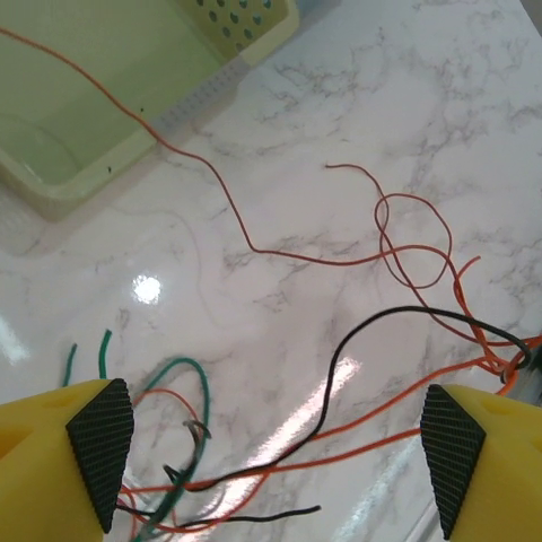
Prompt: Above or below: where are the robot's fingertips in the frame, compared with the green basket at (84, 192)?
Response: Below.

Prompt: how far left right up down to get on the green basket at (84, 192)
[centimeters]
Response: 9.5 centimetres left and 0.2 centimetres up.

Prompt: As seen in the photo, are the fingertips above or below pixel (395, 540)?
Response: Above.

